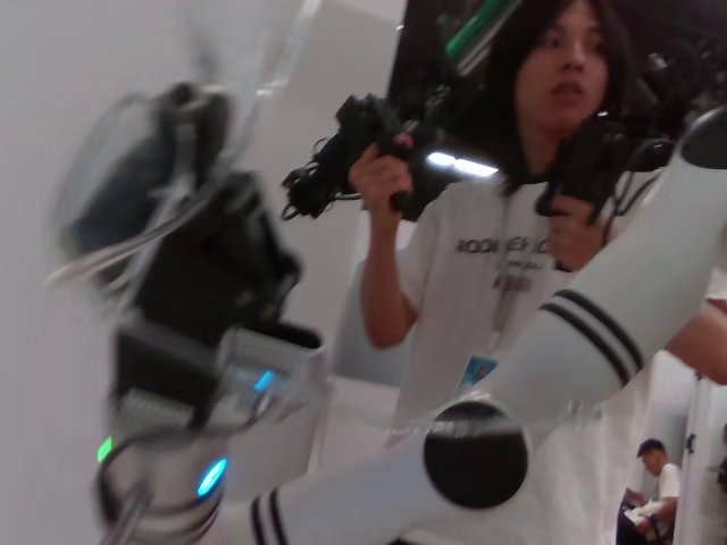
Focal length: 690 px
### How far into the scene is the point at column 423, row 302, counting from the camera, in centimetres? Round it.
The depth is 112 centimetres.

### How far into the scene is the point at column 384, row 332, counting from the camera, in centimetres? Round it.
The depth is 108 centimetres.

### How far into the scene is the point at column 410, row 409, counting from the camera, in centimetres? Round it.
The depth is 110 centimetres.

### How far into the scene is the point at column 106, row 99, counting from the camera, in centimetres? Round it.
The depth is 74 centimetres.

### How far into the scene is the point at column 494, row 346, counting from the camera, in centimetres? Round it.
The depth is 103 centimetres.

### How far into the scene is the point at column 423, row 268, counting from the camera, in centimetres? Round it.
The depth is 114 centimetres.

